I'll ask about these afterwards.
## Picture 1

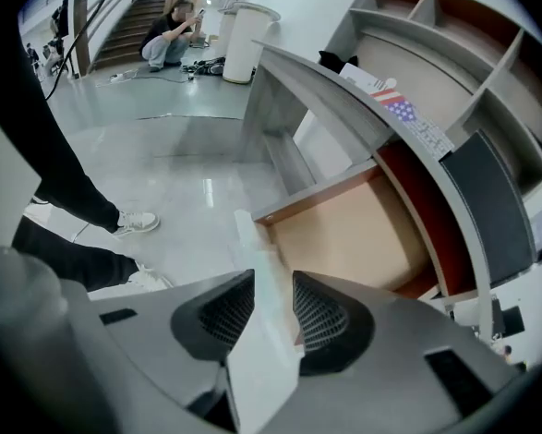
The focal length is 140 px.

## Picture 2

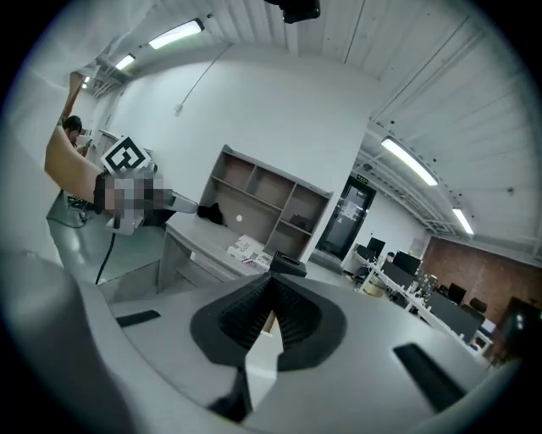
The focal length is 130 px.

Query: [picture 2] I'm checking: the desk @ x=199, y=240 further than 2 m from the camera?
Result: no
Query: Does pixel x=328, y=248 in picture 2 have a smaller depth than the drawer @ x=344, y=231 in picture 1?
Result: no
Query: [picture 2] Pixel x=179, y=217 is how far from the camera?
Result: around 0.763 m
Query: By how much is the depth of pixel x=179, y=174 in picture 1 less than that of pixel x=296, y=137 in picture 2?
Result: 0.185 m
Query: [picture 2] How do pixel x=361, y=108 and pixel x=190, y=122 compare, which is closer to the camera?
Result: pixel x=361, y=108
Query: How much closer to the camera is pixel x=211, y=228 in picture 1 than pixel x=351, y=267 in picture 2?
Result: 2.713 m
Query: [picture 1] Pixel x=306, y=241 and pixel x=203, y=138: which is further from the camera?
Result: pixel x=203, y=138
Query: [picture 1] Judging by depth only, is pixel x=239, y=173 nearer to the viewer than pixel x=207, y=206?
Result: no
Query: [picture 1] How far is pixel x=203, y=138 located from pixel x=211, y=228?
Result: around 0.558 m
